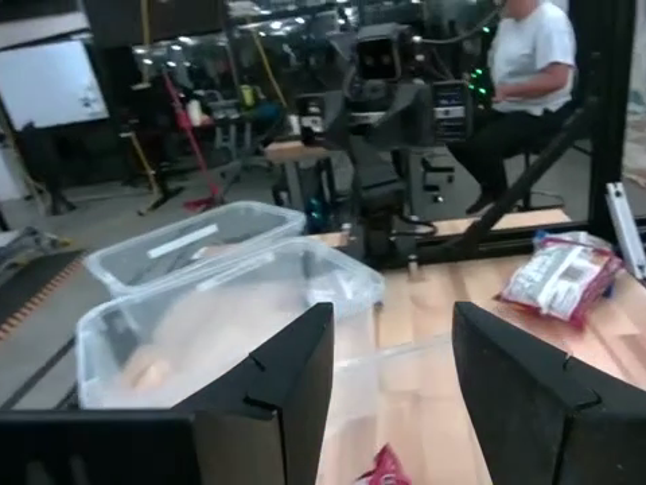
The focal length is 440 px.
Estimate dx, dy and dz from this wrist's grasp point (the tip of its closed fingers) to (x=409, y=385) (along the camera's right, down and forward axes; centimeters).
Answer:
(8.5, 14.8, 39.3)

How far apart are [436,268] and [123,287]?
1.553 ft

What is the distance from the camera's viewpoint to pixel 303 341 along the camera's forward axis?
8.1 cm

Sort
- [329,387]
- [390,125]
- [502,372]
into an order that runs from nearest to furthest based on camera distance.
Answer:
[502,372] → [329,387] → [390,125]

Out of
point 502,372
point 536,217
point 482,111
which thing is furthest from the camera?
point 482,111

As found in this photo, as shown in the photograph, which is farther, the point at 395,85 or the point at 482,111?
the point at 482,111

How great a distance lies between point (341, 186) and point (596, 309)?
7.753ft

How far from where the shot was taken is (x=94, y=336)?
1.378 feet

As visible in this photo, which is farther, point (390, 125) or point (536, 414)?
point (390, 125)

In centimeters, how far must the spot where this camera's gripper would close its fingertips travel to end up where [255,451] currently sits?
6.5

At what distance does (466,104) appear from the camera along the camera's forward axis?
431 mm

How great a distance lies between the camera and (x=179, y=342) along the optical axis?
1.734ft

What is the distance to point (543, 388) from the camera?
2.43 inches

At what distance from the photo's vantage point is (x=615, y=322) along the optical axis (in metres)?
0.52

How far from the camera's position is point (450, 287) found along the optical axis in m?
0.67

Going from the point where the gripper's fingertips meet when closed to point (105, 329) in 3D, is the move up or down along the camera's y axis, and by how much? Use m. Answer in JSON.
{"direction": "down", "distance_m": 0.067}

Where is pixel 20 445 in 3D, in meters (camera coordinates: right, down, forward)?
(-0.025, 0.016, 0.037)

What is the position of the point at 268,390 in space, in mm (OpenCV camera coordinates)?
(-8, 21, 63)

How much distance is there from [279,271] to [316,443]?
50.2cm

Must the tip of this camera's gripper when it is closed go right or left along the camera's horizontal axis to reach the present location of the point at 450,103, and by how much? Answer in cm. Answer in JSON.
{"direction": "right", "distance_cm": 11.2}

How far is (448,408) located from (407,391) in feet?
0.18

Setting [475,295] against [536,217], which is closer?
[475,295]

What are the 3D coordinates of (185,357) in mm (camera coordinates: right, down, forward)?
(-168, 141, 541)

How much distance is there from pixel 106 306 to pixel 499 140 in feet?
6.77

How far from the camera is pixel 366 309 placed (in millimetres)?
407

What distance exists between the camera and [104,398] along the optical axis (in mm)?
357

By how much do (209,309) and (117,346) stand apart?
11.1 cm
